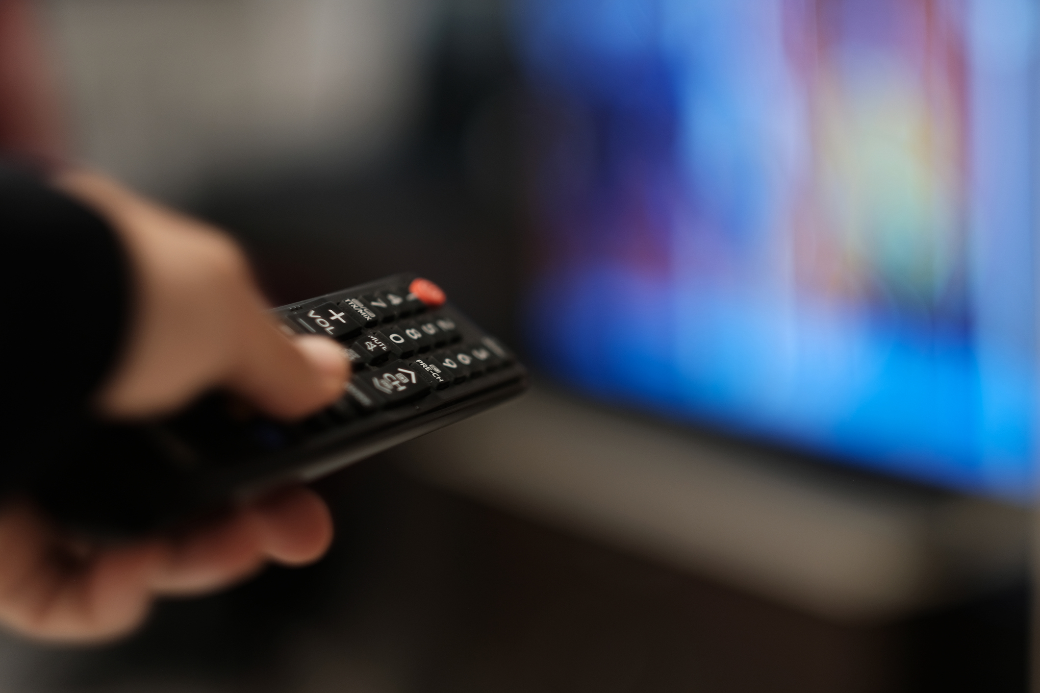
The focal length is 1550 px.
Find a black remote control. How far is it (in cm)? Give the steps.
Pixel: (270, 453)
Endpoints: (54, 515), (491, 336)
Apparent span = √((491 - 54)² + (515 - 336)²) = 472 px
Physical span ≈ 15.0 cm
Distance from the camera = focal length × physical span / apparent span = 1550 × 15.0 / 472 = 49.3 cm
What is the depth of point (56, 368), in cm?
39.4
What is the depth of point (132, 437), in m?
0.434
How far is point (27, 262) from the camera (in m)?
0.390
